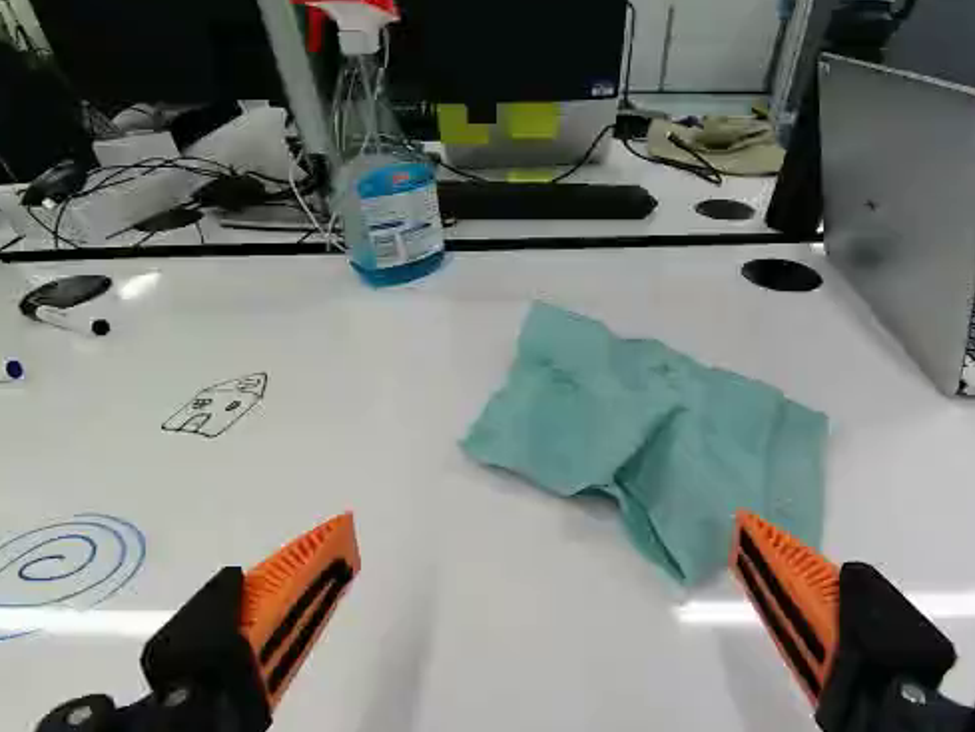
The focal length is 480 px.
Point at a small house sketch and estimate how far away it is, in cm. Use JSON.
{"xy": [218, 403], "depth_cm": 38.2}
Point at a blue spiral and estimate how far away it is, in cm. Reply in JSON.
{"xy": [46, 575], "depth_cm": 26.5}
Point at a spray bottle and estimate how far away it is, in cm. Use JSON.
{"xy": [393, 222], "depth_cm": 50.6}
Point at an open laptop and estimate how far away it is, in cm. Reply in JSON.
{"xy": [906, 214], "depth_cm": 38.5}
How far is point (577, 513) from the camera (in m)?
0.299
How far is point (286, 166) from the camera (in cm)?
76.4
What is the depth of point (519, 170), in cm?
88.1
